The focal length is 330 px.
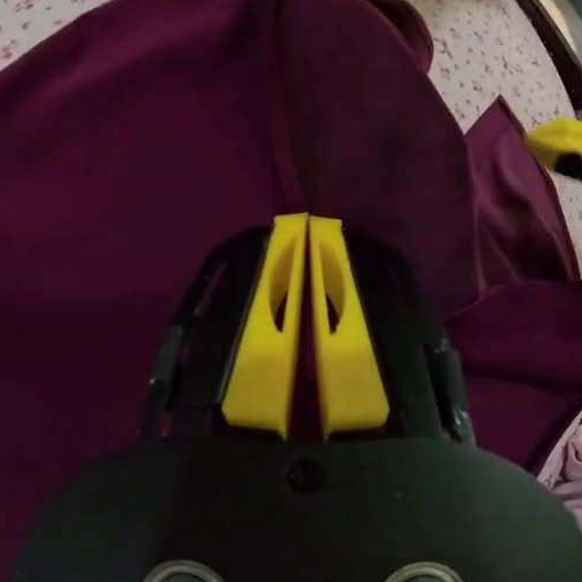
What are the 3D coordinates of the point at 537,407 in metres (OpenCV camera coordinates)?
(0.210, 0.114, 0.233)

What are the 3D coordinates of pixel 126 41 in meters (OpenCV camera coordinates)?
(-0.093, -0.129, 0.130)

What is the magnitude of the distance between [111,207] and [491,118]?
0.304m

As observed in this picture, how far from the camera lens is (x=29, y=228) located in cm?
12.5

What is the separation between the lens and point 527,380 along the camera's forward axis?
0.721ft

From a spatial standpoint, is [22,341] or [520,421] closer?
[22,341]

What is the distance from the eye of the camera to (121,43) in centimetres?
13.0

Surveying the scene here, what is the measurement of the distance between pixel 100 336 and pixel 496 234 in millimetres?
258

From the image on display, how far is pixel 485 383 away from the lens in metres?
0.209

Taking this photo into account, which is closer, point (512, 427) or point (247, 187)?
point (247, 187)

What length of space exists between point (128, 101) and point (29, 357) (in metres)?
0.134

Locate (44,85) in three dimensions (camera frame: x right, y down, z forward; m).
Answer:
(-0.132, -0.098, 0.120)

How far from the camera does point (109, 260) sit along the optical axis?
139 mm

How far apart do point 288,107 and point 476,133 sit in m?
0.168

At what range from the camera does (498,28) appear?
261 millimetres

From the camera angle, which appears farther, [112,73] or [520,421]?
[520,421]

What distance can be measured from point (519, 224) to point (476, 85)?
13.7 cm

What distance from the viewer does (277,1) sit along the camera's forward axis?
5.61 inches

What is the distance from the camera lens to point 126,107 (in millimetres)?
137

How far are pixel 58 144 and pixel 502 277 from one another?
0.291 metres

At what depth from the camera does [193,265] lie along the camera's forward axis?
150mm
